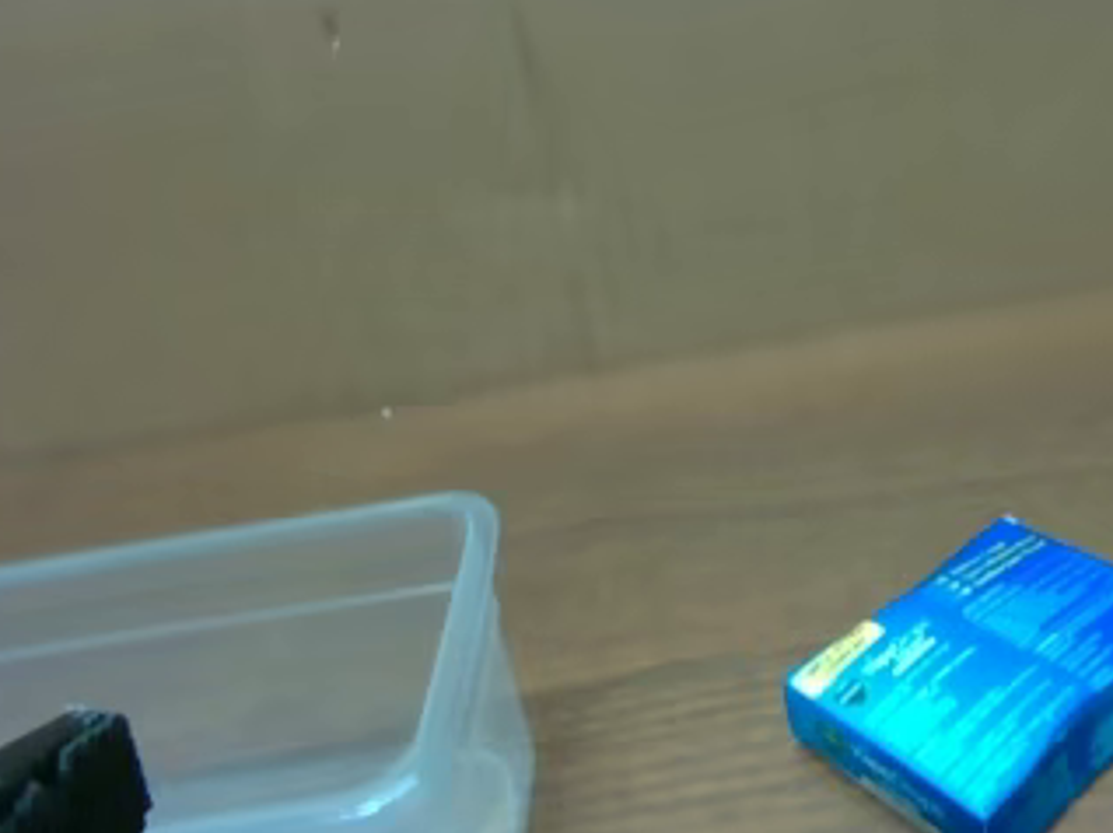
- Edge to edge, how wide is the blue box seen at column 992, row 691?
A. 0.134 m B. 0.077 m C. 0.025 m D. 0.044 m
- B
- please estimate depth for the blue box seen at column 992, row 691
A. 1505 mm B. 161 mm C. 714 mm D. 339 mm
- D
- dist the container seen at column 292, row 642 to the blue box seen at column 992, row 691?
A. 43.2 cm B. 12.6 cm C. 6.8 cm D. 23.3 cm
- D
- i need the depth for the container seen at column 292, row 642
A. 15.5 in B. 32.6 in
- A
